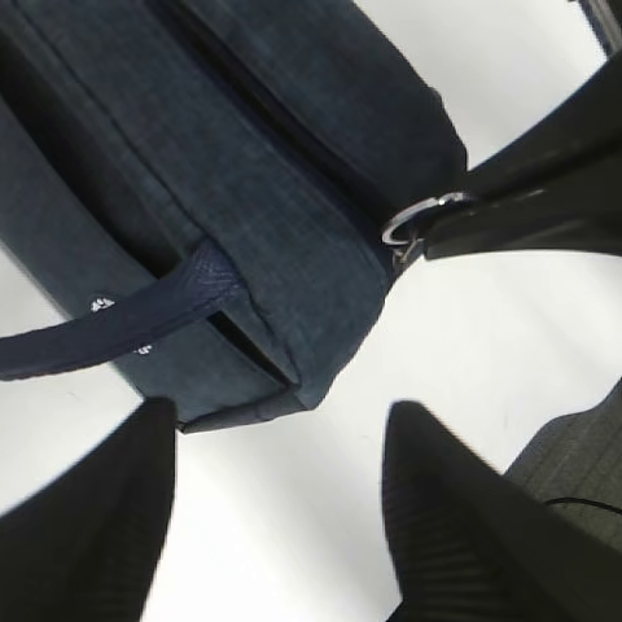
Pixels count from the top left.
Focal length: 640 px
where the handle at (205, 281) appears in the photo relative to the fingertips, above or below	Above
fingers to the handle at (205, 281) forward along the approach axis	0.07 m
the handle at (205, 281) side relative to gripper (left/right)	Left
